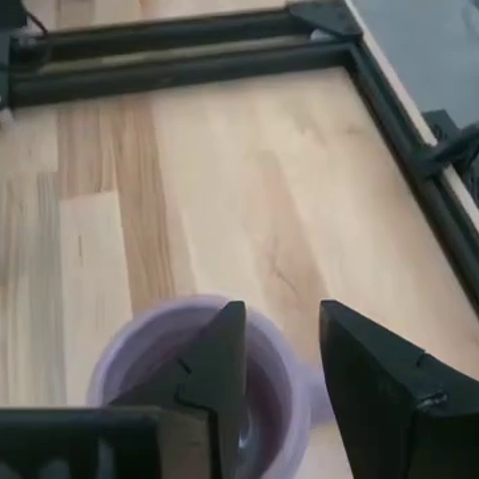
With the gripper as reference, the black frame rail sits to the right.
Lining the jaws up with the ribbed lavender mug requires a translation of 0.3 inches to the right and 2.6 inches down.
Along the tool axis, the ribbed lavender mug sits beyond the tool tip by 1.7 inches.
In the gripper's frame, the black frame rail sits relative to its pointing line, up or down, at 4.2 inches up.
